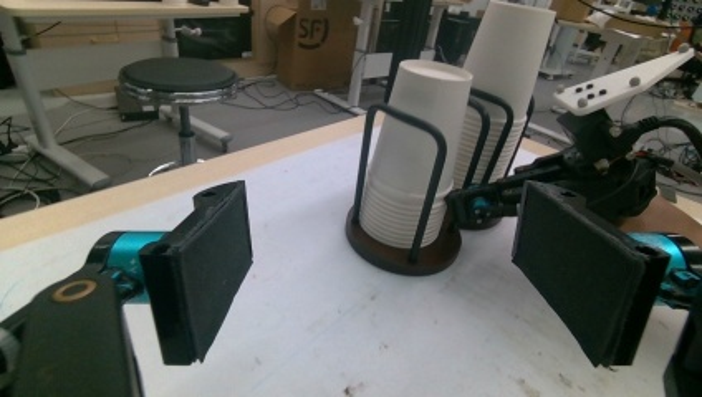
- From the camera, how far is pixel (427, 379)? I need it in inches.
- about 8.8 in
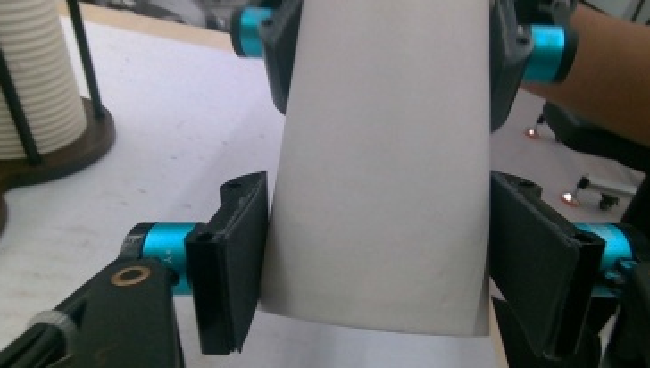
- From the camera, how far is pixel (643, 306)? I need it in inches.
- about 2.4 in
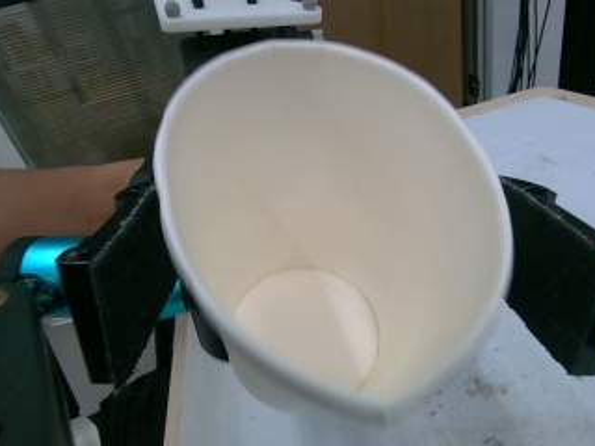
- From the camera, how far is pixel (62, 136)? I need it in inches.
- about 61.7 in
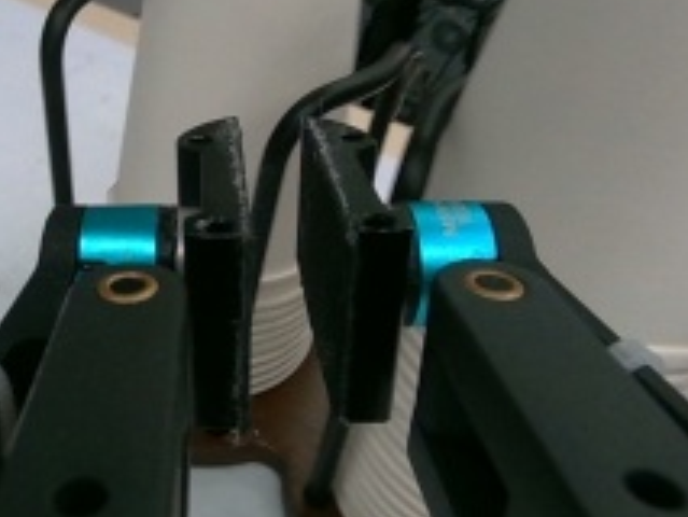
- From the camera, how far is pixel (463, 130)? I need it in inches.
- about 5.7 in
